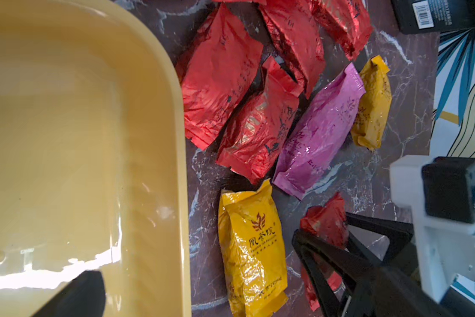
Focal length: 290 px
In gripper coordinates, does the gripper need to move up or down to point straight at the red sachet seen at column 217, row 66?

up

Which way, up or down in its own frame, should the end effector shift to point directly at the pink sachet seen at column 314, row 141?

down

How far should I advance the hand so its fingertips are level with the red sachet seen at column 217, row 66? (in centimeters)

14.6 cm

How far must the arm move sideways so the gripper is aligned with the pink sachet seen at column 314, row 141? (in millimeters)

77 mm right

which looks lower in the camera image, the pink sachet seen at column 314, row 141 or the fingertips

the fingertips

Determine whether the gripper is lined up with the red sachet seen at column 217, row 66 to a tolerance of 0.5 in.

no

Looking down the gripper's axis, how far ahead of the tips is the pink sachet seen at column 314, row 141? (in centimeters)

18.5 cm

